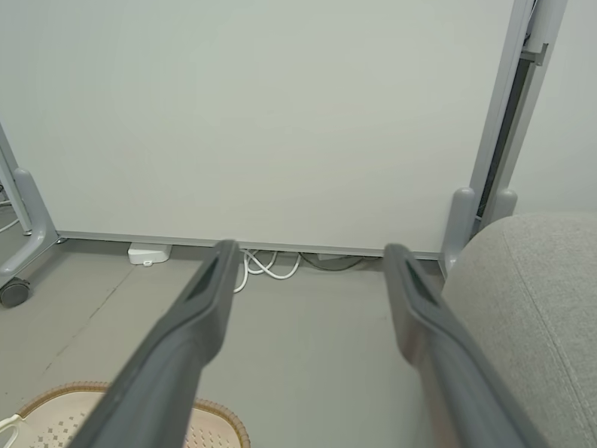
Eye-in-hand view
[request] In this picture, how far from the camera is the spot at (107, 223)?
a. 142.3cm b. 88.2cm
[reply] b.
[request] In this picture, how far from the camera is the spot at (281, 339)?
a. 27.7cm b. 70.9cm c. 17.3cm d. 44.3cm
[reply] b.
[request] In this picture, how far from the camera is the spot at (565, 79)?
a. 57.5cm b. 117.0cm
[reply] a.
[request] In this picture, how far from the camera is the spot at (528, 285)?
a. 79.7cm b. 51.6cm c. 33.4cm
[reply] c.
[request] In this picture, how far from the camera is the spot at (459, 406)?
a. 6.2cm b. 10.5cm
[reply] a.
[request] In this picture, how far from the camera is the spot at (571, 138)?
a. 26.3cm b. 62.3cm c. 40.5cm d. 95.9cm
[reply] b.
